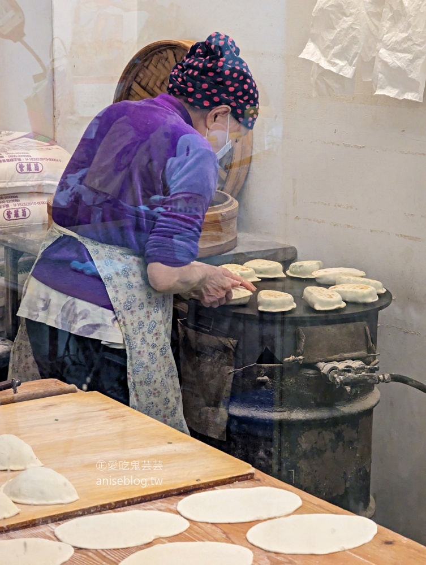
the round griddle near (302,303)–the white face mask near (226,144) distance (metres) = 0.57
